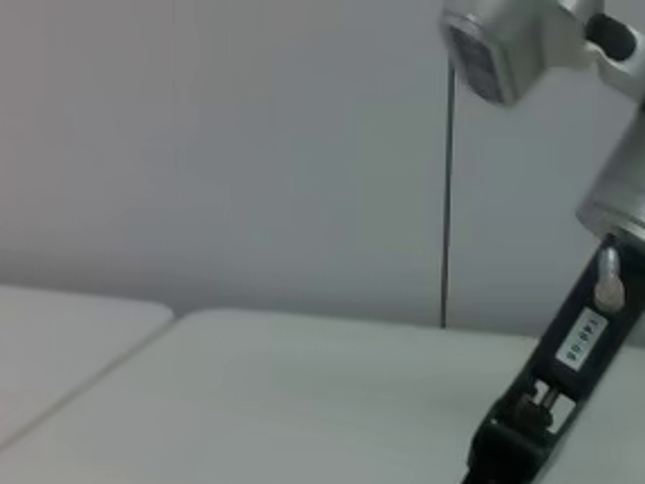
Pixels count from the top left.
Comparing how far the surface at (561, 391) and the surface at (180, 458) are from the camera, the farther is the surface at (180, 458).
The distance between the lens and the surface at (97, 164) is 0.894 meters.
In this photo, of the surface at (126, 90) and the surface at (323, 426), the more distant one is the surface at (126, 90).
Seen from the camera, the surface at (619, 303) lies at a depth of 0.446 meters.
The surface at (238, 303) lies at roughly 0.895 meters from the camera.
